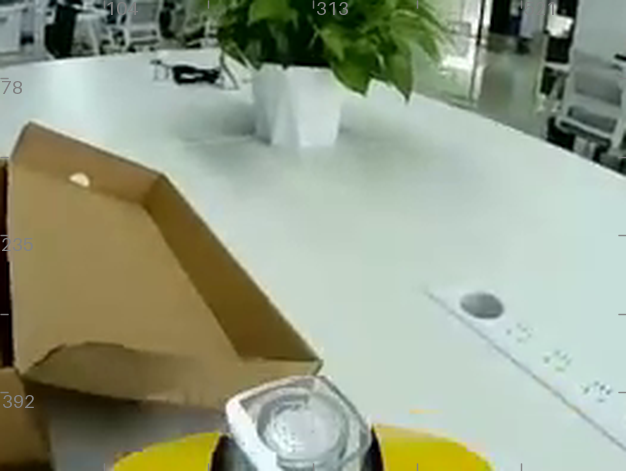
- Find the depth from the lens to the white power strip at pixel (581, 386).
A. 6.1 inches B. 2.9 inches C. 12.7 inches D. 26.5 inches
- C
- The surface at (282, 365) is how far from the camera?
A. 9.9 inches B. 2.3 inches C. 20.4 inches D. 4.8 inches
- A
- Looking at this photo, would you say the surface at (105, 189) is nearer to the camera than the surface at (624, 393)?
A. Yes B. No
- B
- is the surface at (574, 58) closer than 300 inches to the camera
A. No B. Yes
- B
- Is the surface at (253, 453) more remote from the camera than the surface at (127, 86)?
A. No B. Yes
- A
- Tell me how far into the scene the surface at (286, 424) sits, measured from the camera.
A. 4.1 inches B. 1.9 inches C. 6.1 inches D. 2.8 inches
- A
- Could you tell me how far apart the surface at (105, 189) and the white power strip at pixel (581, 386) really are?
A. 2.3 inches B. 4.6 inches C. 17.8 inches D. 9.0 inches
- C
